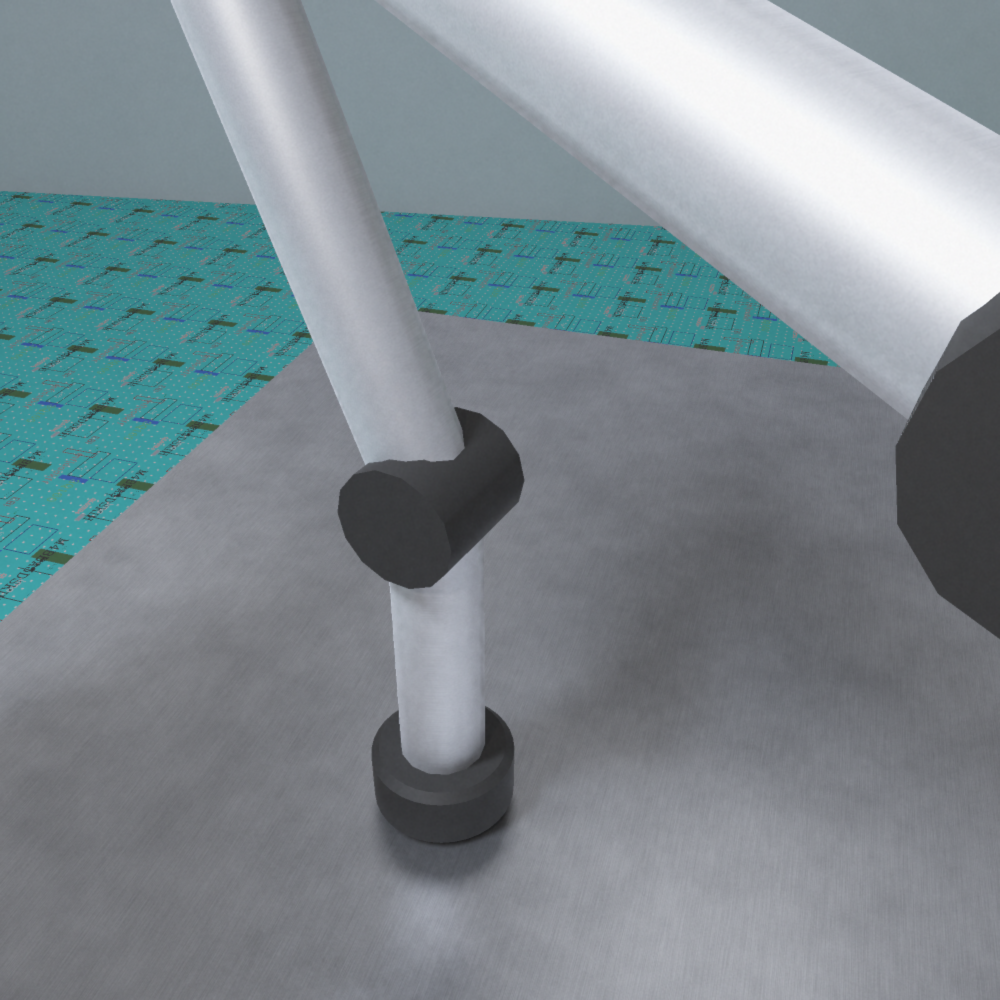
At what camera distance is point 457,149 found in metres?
3.571

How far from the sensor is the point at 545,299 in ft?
9.970

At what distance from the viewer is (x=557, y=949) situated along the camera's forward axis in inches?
17.24

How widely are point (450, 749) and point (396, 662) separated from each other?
51mm

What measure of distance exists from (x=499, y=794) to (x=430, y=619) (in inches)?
4.42

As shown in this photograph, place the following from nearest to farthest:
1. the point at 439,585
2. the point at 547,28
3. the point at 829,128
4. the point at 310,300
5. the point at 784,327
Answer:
1. the point at 829,128
2. the point at 547,28
3. the point at 310,300
4. the point at 439,585
5. the point at 784,327

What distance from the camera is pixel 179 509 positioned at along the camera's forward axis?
2.364 ft

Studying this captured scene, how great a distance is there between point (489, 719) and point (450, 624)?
99mm

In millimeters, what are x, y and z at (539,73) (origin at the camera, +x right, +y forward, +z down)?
(7, 188, -80)

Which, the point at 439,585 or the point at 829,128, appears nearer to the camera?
the point at 829,128

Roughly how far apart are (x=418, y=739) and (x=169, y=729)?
0.163 metres

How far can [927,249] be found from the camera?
14.1 centimetres

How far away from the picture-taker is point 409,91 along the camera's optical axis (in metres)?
3.486

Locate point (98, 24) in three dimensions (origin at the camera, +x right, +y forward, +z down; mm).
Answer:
(-1413, 3523, -1674)

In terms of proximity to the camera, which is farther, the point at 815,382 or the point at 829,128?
the point at 815,382

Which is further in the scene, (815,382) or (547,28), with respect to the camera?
(815,382)

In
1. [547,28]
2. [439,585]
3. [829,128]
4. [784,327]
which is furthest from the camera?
[784,327]

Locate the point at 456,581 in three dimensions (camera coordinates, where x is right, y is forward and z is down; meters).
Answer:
(-0.018, 0.413, 0.034)

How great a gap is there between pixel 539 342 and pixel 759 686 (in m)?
0.477

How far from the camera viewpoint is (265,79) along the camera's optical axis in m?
0.333

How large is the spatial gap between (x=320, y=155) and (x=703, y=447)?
20.08 inches

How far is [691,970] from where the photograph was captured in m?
0.430

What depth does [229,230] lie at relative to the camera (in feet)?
11.654
